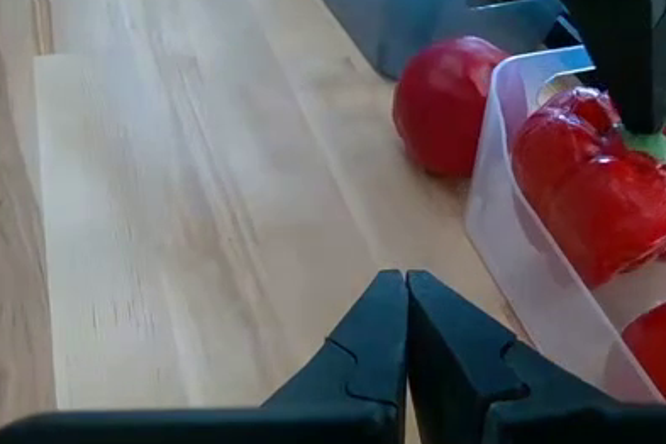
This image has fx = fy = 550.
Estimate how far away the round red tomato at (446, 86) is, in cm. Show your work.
Actual size: about 6.4 cm
Opposite edges: (422, 166), (461, 38)
Size in the image = sqrt((461 - 422)^2 + (166 - 38)^2) = 134 px
Distance = focal length * actual size / size in the image = 550 * 6.4 / 134 = 26.3 cm
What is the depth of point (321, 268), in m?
0.247
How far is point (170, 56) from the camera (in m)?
0.328
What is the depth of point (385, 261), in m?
0.253
